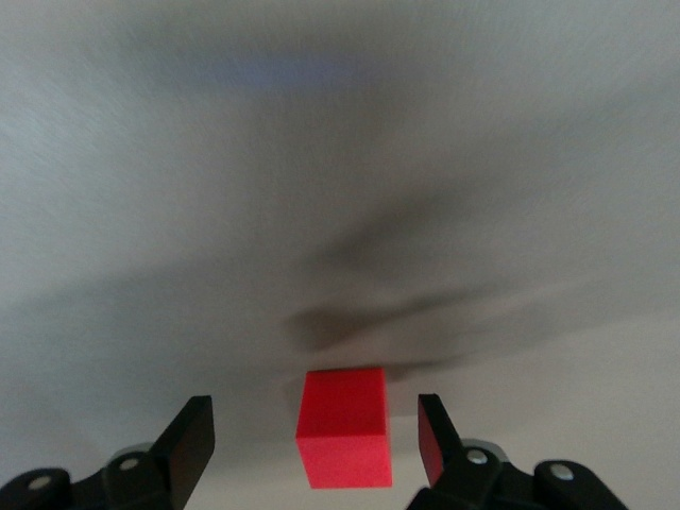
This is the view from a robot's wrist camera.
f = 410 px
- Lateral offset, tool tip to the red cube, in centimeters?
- 1.1 cm right
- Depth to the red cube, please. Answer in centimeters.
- 16.5 cm
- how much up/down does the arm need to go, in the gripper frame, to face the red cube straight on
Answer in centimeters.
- 0.8 cm down
